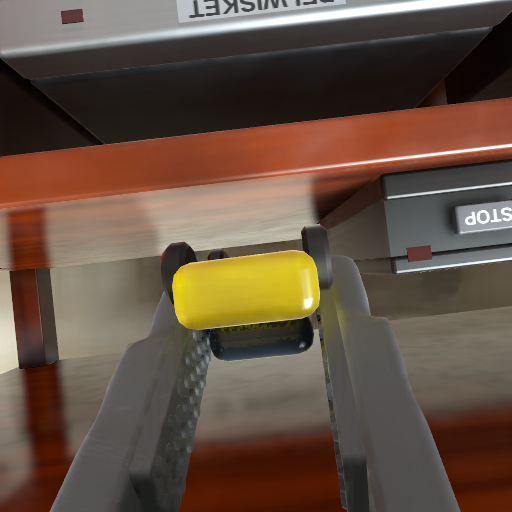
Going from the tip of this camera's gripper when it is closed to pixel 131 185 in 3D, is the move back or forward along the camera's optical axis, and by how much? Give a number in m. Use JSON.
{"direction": "forward", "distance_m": 0.034}

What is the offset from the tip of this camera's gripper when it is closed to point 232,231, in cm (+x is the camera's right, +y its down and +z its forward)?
(-2.3, -2.2, 24.4)

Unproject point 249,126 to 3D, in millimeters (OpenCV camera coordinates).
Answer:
(-5, -104, 357)

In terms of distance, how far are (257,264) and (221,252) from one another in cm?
5.6

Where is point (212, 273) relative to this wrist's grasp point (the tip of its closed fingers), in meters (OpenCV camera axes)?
(-0.011, 0.002, -0.053)

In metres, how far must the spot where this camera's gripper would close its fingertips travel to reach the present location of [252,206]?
0.11

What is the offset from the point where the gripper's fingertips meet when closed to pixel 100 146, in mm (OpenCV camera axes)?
(-62, -43, 35)

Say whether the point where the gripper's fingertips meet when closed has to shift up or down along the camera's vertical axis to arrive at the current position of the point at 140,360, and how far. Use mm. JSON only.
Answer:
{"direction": "down", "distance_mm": 19}

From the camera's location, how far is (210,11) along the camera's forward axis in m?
0.21

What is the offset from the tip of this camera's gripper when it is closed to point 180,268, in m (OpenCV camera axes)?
(-0.017, 0.001, -0.050)

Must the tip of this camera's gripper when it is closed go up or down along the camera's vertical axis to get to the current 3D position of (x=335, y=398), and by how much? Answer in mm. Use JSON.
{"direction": "down", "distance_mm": 22}

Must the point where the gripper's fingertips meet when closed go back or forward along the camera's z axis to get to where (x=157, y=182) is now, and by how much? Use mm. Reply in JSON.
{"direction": "forward", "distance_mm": 34}

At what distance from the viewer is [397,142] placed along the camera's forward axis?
0.557 ft

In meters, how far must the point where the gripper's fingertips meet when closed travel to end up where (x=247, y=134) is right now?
0.06

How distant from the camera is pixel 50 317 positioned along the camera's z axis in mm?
591

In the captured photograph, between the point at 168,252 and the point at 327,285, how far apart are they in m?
0.03

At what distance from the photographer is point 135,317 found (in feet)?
2.44

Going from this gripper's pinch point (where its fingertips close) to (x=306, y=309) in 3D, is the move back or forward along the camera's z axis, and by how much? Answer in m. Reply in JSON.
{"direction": "back", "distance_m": 0.054}

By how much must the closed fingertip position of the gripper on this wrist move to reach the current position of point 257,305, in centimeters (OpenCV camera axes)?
(-0.2, 0.8, -5.4)

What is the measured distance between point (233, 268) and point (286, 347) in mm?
26
